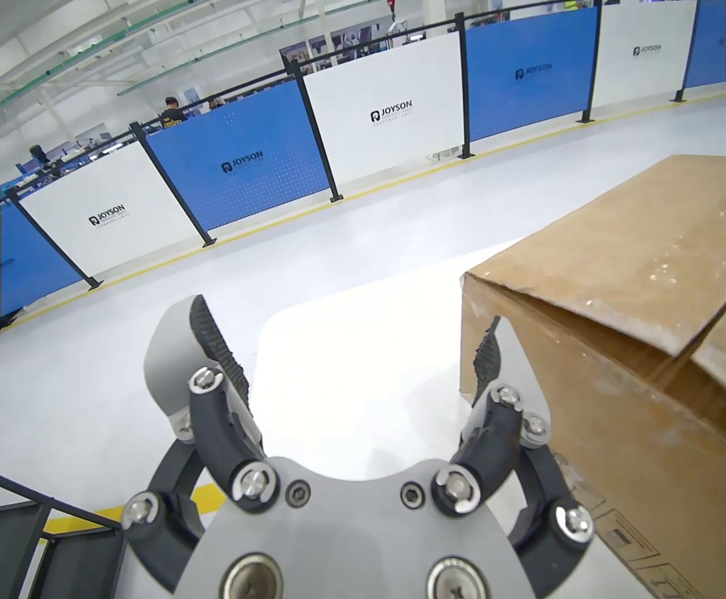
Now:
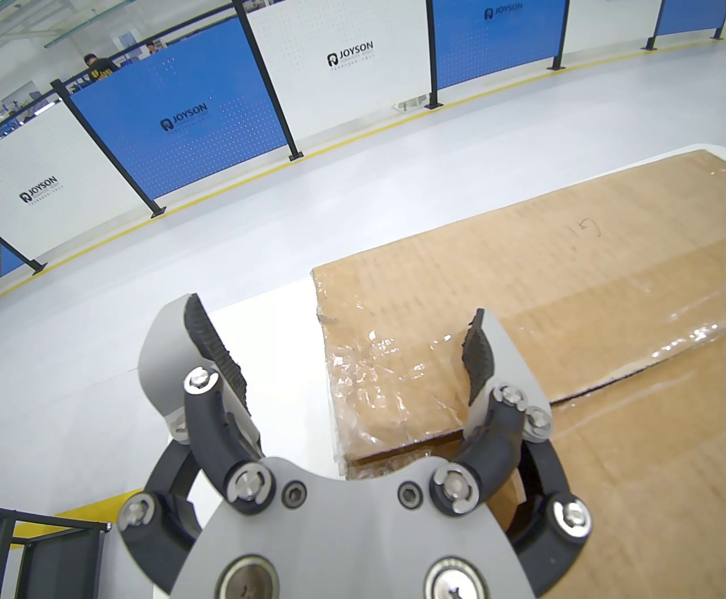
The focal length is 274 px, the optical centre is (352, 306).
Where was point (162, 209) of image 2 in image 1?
[213, 240]
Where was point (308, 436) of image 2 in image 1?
[379, 403]
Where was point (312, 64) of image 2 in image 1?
[357, 120]
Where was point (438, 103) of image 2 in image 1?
[470, 153]
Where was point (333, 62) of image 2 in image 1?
[376, 118]
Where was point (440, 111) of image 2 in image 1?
[472, 161]
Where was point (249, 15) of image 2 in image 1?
[305, 77]
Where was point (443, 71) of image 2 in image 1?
[476, 125]
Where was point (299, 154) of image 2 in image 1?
[340, 197]
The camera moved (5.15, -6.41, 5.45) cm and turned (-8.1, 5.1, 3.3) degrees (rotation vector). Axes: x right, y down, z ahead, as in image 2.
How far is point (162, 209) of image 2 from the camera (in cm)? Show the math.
Match in image 1: (213, 240)
Lens distortion: too large to triangulate
Depth ~ 246.2 cm
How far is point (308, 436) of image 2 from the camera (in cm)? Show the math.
Match in image 1: (379, 403)
Lens distortion: small
Without the rotation = (379, 403) rotated by (8.1, -5.1, -3.3) degrees = (358, 360)
Disparity in y = 360 - 436 = -76 px
Pixels from centre = 360 - 306 = 54 px
Depth = (focal length * move down - pixels from centre * move ahead) / disparity = (274 * (-6.41) - 54 * 5.45) / (-76) = (-1756.34 - 294.3) / (-76) = -2050.64 / (-76) = 27.0 cm
